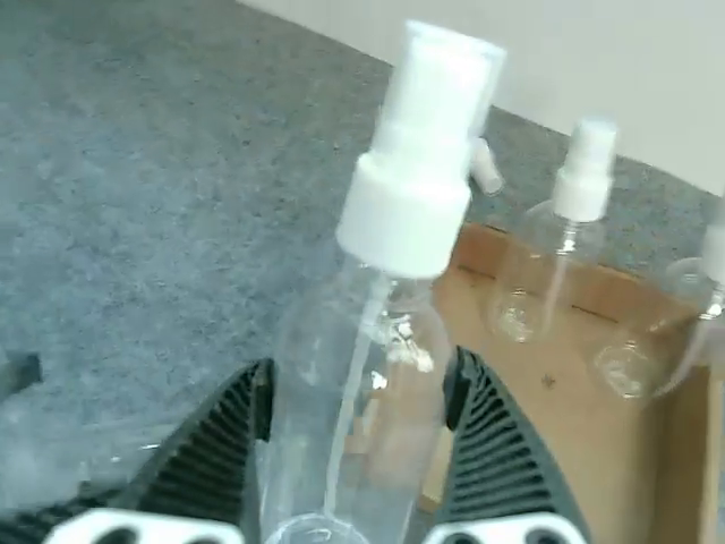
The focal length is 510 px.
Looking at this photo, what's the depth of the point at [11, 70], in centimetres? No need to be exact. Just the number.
45

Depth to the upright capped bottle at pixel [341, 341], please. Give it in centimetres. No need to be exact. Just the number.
12

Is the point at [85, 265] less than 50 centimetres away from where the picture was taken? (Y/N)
Y

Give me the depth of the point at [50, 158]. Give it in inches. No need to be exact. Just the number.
15

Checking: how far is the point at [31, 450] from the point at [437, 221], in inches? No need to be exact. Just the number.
11

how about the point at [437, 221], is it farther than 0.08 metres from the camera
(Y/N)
Y

